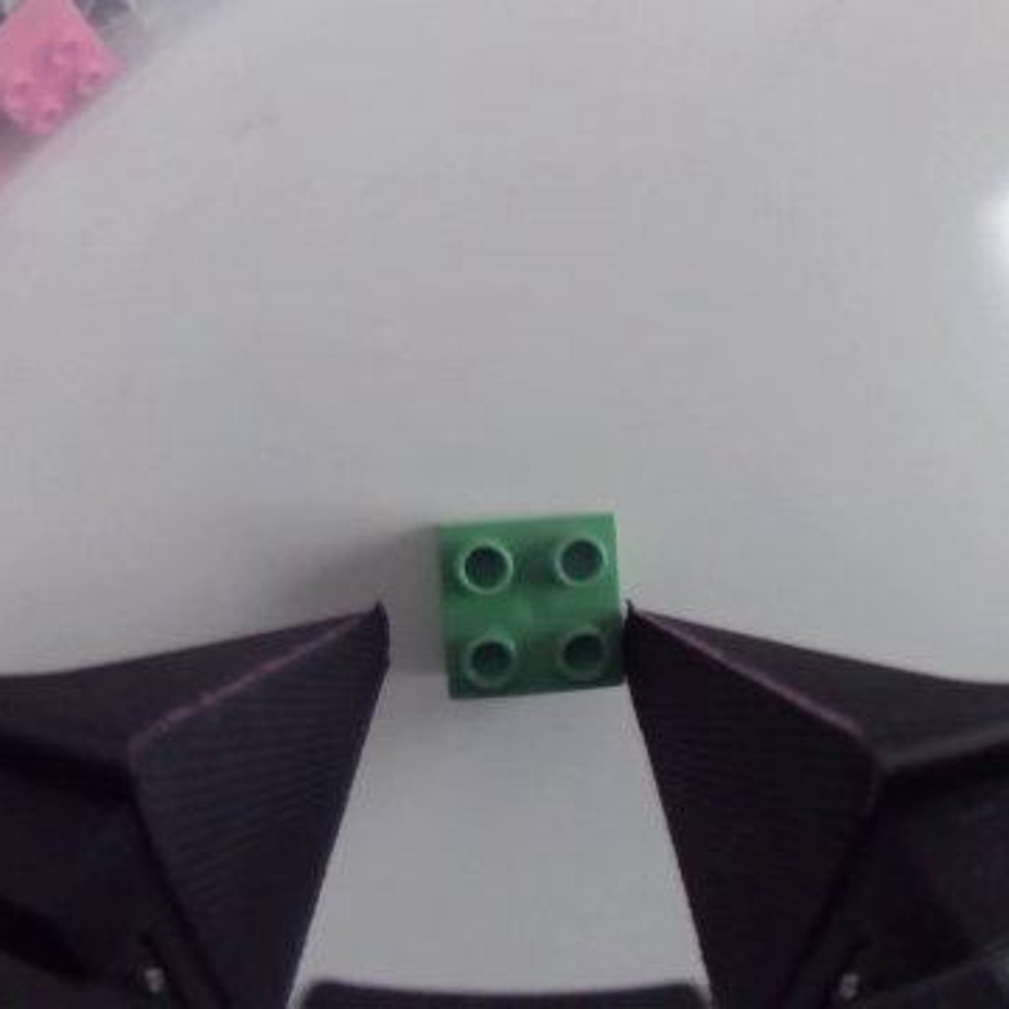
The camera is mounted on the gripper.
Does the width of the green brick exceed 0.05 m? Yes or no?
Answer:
no
